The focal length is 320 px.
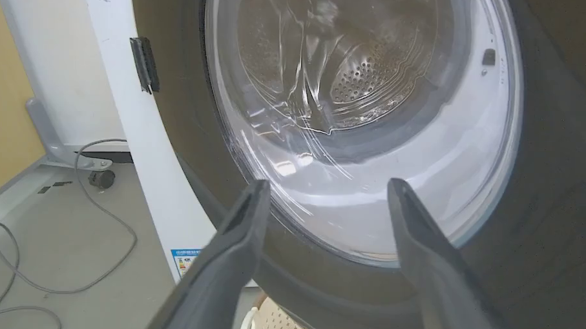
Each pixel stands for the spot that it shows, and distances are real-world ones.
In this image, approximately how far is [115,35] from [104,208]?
67.7 cm

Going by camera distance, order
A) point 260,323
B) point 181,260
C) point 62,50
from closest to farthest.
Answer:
1. point 260,323
2. point 181,260
3. point 62,50

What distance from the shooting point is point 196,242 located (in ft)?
1.872

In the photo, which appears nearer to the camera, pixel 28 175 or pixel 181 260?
pixel 181 260

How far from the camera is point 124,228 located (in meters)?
0.851

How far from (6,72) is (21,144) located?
19.5 cm

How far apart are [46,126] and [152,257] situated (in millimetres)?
579

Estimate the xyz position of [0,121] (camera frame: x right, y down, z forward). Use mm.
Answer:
(-752, -111, 877)

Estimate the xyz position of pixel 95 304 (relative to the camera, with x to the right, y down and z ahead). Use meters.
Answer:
(-0.392, 0.281, 0.663)

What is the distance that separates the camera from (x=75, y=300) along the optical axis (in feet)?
2.215

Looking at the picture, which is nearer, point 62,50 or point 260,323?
point 260,323

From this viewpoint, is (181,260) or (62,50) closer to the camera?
(181,260)

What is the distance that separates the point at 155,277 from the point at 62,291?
7.16 inches

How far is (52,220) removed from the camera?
2.944 ft

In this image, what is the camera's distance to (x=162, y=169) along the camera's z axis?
490 mm

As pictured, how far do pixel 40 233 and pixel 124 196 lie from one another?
0.208 meters

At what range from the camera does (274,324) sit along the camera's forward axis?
504 mm

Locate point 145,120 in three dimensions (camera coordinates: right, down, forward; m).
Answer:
(-0.196, -0.058, 0.448)

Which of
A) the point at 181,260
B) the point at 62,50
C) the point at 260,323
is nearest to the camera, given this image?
the point at 260,323

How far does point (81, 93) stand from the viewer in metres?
1.001

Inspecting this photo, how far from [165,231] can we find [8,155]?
65.8 centimetres

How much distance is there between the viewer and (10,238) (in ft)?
2.759

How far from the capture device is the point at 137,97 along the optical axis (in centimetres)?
43.1
